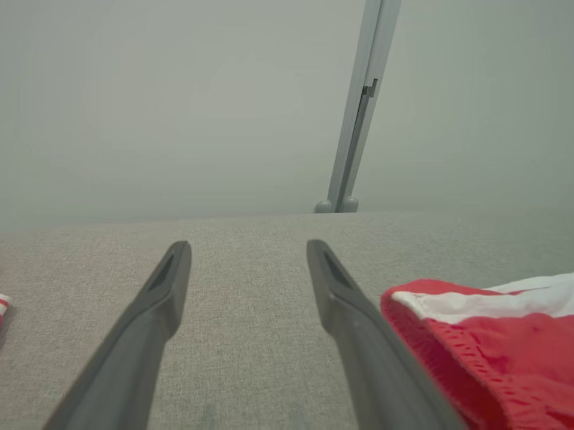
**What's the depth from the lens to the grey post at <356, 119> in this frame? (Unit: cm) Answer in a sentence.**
The distance from the camera to the grey post at <356, 119> is 64.7 cm.

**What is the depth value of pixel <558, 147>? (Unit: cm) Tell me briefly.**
Looking through the camera, pixel <558, 147> is about 80.6 cm away.

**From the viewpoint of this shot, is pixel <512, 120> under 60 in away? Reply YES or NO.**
YES

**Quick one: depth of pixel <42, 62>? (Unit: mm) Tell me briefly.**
Pixel <42, 62> lies at roughly 440 mm from the camera.

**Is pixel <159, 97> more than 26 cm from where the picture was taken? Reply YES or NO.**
YES

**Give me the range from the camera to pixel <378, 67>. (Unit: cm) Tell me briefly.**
Pixel <378, 67> sits 60.3 cm from the camera.

